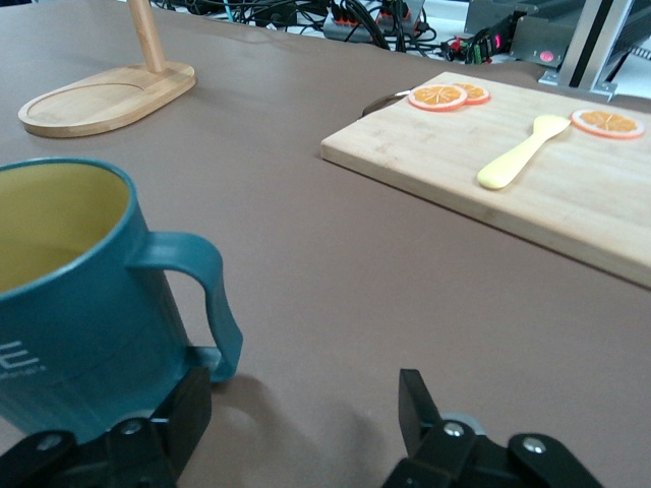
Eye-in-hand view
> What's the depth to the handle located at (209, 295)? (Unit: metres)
I'd say 0.141 metres.
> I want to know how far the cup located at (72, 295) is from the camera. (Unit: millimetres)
Depth: 116 millimetres.
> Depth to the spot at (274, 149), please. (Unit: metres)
0.364 metres from the camera.
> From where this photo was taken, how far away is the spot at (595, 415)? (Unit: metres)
0.173 metres or so.
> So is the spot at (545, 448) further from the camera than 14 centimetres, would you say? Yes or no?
no
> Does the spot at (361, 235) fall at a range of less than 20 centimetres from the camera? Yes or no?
no
